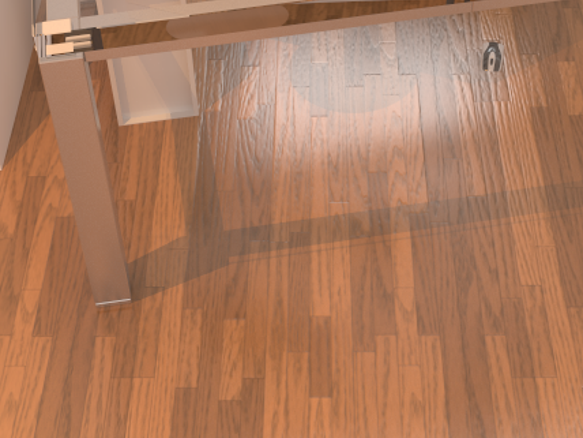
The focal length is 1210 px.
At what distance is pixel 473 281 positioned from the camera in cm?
259

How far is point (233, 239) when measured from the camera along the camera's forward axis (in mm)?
2688

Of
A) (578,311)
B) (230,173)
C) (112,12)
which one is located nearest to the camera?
(112,12)

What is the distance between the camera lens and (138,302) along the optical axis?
2.58 meters

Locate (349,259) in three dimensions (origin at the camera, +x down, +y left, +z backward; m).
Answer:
(0.09, -0.13, -2.64)

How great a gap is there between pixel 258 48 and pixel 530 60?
70 centimetres

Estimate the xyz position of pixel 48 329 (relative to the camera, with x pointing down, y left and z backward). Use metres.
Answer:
(0.23, 0.51, -2.54)

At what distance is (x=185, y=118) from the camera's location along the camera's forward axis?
9.68ft

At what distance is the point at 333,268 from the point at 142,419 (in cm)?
53

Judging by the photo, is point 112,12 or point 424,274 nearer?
point 112,12

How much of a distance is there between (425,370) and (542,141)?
2.35 feet

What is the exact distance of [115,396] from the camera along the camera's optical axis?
242 cm

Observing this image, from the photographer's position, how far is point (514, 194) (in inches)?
108

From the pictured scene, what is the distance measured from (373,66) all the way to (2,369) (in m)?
1.21

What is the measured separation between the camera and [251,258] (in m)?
2.65

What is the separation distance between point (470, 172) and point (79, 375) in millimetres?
1003

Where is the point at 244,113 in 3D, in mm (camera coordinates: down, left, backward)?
(-258, 116, -2955)

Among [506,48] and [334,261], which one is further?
[506,48]

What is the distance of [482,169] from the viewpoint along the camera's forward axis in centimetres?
281

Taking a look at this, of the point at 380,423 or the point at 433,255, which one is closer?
the point at 380,423

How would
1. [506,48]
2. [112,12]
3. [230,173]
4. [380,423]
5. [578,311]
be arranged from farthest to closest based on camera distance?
[506,48] > [230,173] > [578,311] > [380,423] > [112,12]

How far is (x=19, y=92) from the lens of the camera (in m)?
3.01

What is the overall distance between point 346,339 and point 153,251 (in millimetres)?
483
